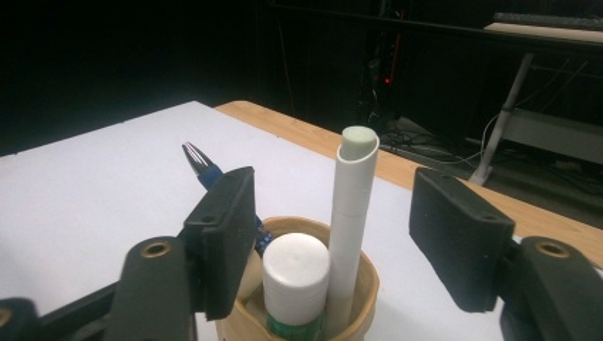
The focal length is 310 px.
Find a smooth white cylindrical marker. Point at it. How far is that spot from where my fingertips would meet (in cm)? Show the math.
Where the fingertips would meet: at (326, 188), depth ~ 11.2 cm
Smooth white cylindrical marker: at (357, 152), depth ~ 9.2 cm
Forward = object depth - fingertip depth = 9.2 - 11.2 = -2.0 cm
Right of the fingertips ~ 0.8 cm
Down from the fingertips ~ -1.2 cm
Straight-line distance = sqrt(forward**2 + right**2 + down**2) = sqrt((-2.0)**2 + 0.8**2 + (-1.2)**2) = 2.5 cm
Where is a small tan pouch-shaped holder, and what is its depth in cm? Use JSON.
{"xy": [242, 327], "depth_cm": 12.8}
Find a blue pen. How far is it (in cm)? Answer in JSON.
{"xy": [208, 172], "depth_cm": 14.7}
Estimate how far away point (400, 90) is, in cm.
188.4
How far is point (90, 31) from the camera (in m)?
0.84
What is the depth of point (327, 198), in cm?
32.0
